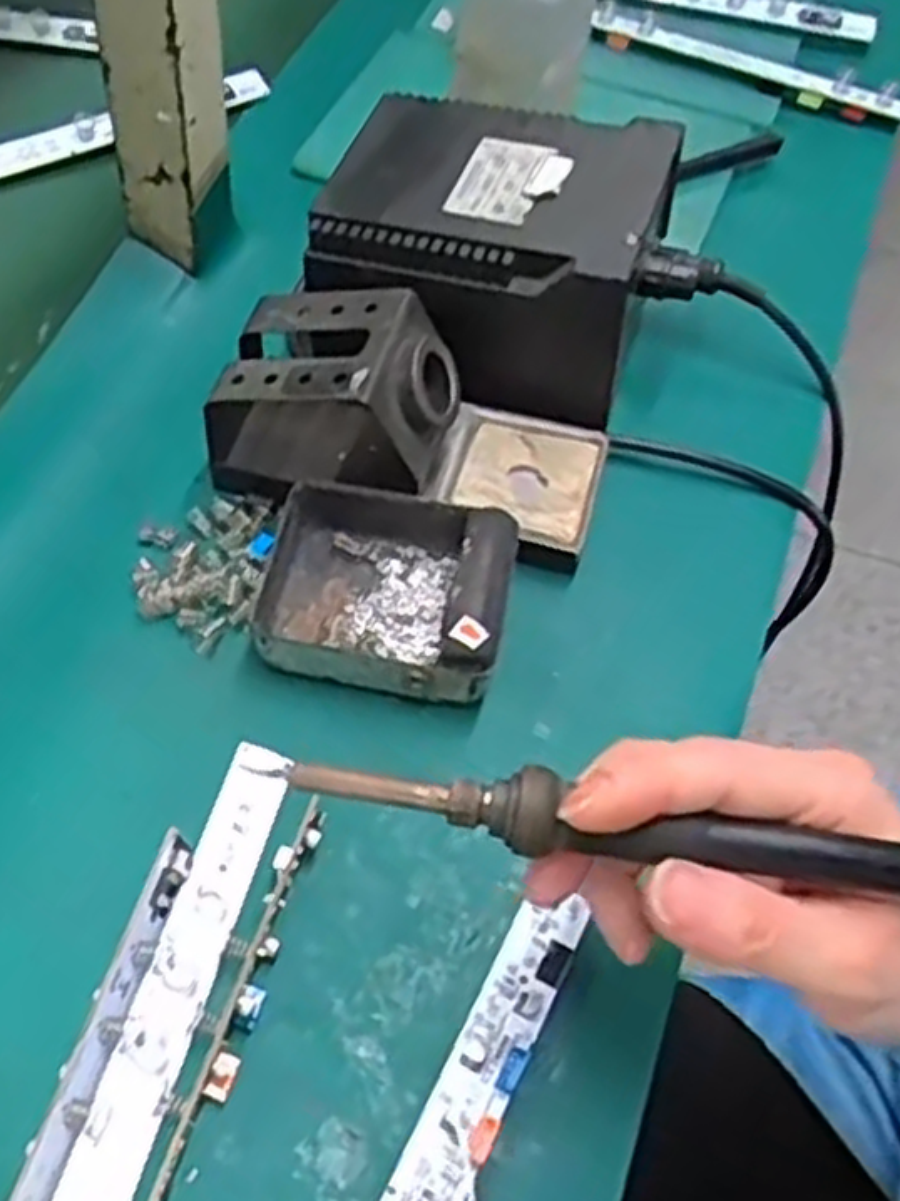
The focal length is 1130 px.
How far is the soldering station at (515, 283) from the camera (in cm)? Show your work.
Opposite edges: (307, 214), (634, 283)
Real span ≈ 15.2 cm
Span in pixels = √((634 − 307)² + (283 − 214)²) = 334 px
Distance from the camera = focal length × real span / span in pixels = 1130 × 15.2 / 334 = 51.4 cm
